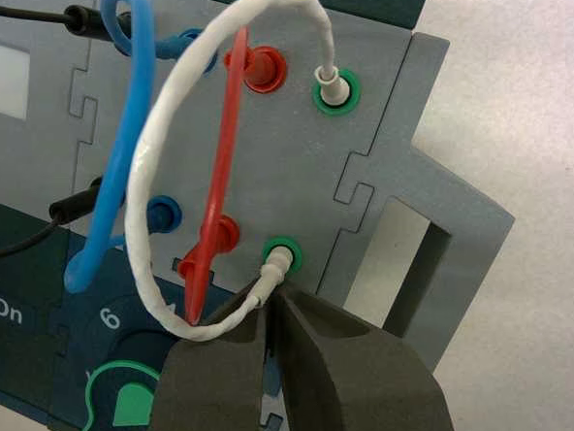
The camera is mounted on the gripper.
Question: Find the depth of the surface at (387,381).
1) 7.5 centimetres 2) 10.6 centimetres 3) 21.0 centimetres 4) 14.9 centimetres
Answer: 1

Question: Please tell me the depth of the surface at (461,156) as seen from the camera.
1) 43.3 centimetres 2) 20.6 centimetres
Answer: 2

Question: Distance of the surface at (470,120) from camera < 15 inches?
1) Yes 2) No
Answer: 1

